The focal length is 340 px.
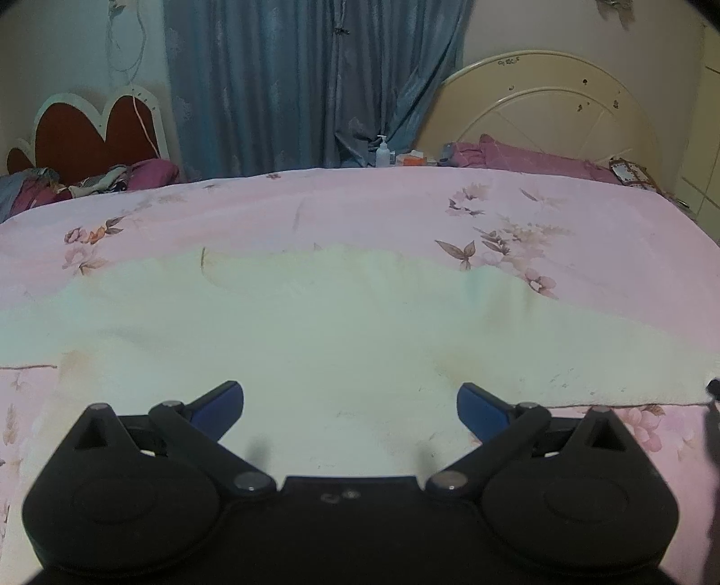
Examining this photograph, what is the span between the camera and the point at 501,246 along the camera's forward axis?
0.375 meters

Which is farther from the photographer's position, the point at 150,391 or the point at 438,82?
the point at 438,82

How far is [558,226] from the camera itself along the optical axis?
1.348ft

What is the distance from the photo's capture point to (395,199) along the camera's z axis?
44.6 cm

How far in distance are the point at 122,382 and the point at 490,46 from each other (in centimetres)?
174.7

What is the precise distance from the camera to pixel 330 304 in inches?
11.76

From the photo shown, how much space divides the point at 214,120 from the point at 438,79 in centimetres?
102.5

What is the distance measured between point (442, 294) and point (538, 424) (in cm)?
23.6

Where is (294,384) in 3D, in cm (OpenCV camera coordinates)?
(-4.3, 5.8, 23.7)

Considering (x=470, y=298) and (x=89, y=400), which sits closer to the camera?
(x=89, y=400)

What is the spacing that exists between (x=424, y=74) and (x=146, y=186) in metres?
1.346

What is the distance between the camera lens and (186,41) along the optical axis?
100.0 cm

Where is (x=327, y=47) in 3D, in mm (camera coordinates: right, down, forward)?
(-106, -1082, 1090)

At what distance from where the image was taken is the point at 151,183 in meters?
1.284

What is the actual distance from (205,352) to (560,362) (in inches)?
11.95

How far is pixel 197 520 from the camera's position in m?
0.045

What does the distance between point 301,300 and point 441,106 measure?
1431 mm

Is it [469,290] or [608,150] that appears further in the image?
[608,150]

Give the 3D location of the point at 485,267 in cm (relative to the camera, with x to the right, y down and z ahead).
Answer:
(14.6, -4.2, 34.6)

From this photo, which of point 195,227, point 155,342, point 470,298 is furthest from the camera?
point 195,227

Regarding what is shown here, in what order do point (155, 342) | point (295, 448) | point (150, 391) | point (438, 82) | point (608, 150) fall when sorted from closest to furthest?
point (295, 448), point (150, 391), point (155, 342), point (438, 82), point (608, 150)

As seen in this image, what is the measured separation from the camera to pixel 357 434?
209mm

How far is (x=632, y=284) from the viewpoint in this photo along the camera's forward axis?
319 millimetres
